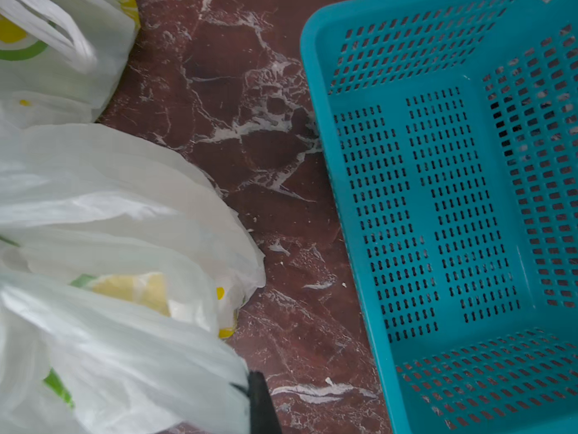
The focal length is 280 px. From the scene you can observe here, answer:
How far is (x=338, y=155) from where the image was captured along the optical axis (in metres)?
0.237

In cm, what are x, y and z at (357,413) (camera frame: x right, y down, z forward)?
(7.3, 20.4, 32.2)

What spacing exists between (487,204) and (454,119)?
0.101m

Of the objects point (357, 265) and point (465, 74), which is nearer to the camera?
point (357, 265)

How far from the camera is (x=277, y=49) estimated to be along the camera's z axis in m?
0.352

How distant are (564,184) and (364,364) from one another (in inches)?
10.37

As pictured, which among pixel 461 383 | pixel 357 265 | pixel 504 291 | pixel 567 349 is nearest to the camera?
pixel 357 265

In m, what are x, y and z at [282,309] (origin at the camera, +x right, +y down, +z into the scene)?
(-0.009, 0.098, 0.319)

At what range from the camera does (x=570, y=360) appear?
303 millimetres

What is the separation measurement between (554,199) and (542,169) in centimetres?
3.0

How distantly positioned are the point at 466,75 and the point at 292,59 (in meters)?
0.209

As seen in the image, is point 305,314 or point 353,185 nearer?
point 305,314

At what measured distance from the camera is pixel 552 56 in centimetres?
31.8

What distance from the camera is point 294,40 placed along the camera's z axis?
35.7 centimetres

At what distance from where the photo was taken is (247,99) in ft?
1.110

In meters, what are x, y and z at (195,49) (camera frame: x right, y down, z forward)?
(-0.116, -0.189, 0.334)

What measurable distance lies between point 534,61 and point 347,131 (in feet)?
0.608

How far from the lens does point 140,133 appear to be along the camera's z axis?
0.311 m

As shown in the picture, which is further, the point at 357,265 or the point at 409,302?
the point at 409,302

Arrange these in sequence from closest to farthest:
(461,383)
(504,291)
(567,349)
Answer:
(461,383) < (567,349) < (504,291)

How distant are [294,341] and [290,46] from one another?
32.7 centimetres

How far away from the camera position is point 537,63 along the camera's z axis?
1.077ft

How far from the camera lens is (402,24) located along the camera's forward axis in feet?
0.944
